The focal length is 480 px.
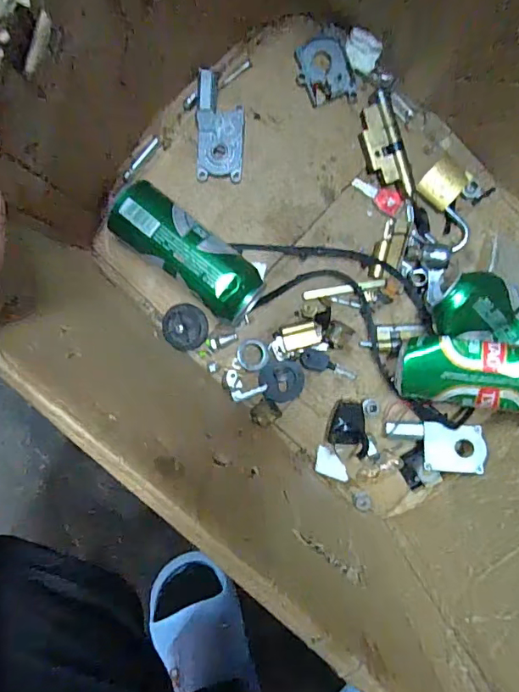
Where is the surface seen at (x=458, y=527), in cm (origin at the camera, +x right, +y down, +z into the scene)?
(19.0, 17.3, 45.7)

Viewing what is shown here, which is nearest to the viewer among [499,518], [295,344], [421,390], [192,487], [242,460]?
[192,487]

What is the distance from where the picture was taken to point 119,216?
0.46 metres

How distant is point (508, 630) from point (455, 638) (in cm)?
3.9

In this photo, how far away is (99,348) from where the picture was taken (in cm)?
34.0

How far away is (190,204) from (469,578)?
1.442ft

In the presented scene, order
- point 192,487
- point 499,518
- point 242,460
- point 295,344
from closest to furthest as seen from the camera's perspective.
point 192,487, point 242,460, point 499,518, point 295,344

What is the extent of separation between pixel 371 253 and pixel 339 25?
0.803ft

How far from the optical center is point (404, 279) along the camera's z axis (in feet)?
1.78

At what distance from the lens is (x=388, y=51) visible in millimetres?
506

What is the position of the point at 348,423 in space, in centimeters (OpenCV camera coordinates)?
(9.8, 8.6, 53.1)

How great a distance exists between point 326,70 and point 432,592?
51.9 centimetres

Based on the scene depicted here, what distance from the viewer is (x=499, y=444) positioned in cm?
52.0

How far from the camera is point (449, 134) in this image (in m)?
0.53

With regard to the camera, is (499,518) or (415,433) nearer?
(499,518)

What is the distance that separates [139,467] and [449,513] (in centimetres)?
37.8

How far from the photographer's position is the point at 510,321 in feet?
1.61

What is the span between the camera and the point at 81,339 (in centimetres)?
32.2

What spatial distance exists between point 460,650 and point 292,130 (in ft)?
1.59

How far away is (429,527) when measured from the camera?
48.5 cm

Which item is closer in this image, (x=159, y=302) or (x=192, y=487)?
(x=192, y=487)

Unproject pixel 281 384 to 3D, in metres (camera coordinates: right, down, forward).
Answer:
(0.025, 0.044, 0.546)

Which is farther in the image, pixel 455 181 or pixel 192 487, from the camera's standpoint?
pixel 455 181
